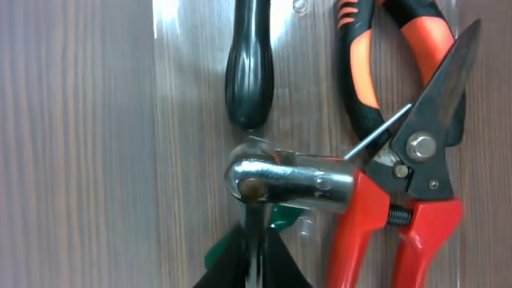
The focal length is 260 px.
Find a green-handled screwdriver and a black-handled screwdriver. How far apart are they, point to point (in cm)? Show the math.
Green-handled screwdriver: at (282, 218), depth ≈ 12.7 cm
Black-handled screwdriver: at (249, 72), depth ≈ 11.9 cm
Gap across the image ≈ 7.1 cm
Depth gap = 12.7 - 11.9 = 0.8 cm
Straight-line distance = √(gap across the image² + depth gap²) = √(7.1² + 0.8²) = 7.1 cm
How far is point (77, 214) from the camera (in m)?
0.146
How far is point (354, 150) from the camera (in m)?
0.125
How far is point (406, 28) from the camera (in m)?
0.126
